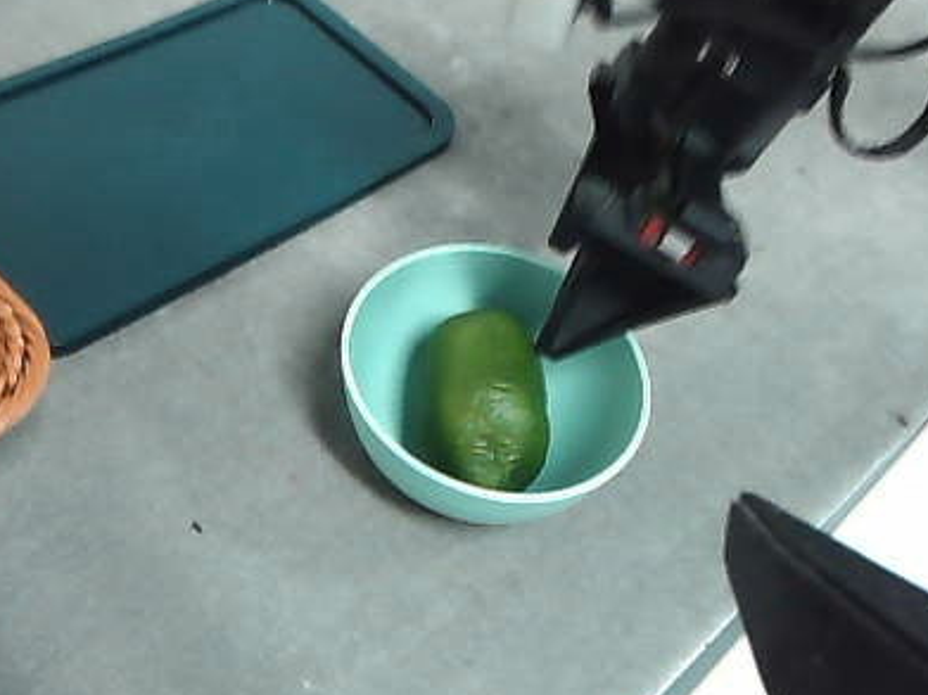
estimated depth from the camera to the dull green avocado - 0.414 m
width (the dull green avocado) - 0.045 m
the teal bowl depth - 0.444 m
